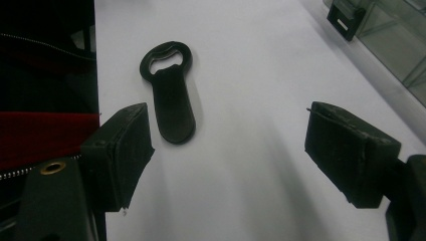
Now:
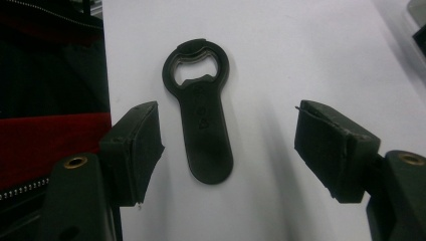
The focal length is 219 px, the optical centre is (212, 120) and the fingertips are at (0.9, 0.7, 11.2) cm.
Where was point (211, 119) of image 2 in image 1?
[177, 94]
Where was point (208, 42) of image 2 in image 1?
[176, 42]
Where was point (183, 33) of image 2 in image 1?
[157, 40]
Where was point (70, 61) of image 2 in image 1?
[69, 84]
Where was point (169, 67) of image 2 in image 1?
[145, 63]
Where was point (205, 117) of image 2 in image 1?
[172, 92]
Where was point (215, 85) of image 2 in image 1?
[181, 71]
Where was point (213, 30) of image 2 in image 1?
[180, 35]
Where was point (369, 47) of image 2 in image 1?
[299, 31]
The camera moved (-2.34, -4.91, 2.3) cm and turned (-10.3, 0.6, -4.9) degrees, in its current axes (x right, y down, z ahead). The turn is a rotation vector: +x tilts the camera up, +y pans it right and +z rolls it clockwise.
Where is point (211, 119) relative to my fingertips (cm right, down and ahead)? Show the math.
In image 1: (177, 94)
Lens distortion: small
Corrected for the turn = (177, 94) rotated by (10.3, -0.6, 4.9) degrees = (177, 50)
Parallax in y = 50 - 119 = -69 px
Pixels from centre = 50 - 120 = -70 px
Depth = (focal length × move down - pixels from centre × move ahead) / parallax = (219 × (-4.91) - (-70) × 2.3) / (-69) = (-1075.29 - (-161)) / (-69) = -914.29 / (-69) = 13.3 cm
Right of the camera = (x - centre x) × depth / focal length = (211 - 212) × 13.3 / 219 = -0.1 cm
Down from the camera = (y - centre y) × depth / focal length = (119 - 120) × 13.3 / 219 = -0.1 cm
Offset = (right, down, depth) - fingertips = (-0.1, -0.1, 13.3) - (0.9, 0.7, 11.2) = (-1.0, -0.8, 2.1) cm
Is that point where the fingertips would close? no
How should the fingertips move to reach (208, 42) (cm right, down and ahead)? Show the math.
In image 1: (176, 42)
Lens distortion: small
Corrected for the turn = (176, 42) rotated by (10.3, -0.6, 4.9) degrees = (180, -9)
Parallax in y = -9 - 42 = -51 px
Pixels from centre = -9 - 120 = -129 px
Depth = (focal length × move down - pixels from centre × move ahead) / parallax = (219 × (-4.91) - (-129) × 2.3) / (-51) = (-1075.29 - (-296.7)) / (-51) = -778.59 / (-51) = 15.3 cm
Right of the camera = (x - centre x) × depth / focal length = (208 - 212) × 15.3 / 219 = -0.3 cm
Down from the camera = (y - centre y) × depth / focal length = (42 - 120) × 15.3 / 219 = -5.4 cm
Offset = (right, down, depth) - fingertips = (-0.3, -5.4, 15.3) - (0.9, 0.7, 11.2) = (-1.2, -6.1, 4.1) cm
Is that point where the fingertips would close? no
